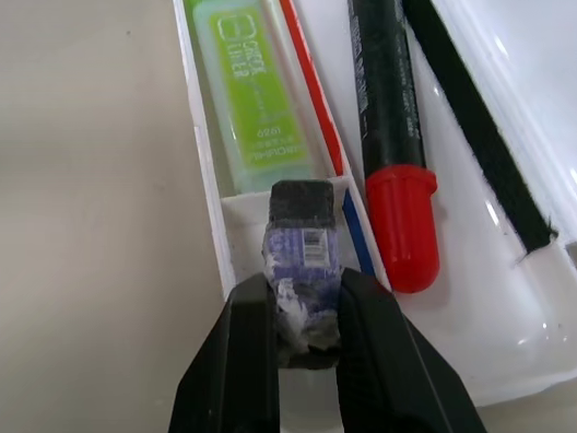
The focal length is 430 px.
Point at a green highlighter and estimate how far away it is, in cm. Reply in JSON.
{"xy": [263, 135], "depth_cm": 13.0}
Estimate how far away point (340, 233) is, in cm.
12.4
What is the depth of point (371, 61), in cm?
13.4
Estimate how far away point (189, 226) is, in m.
0.133
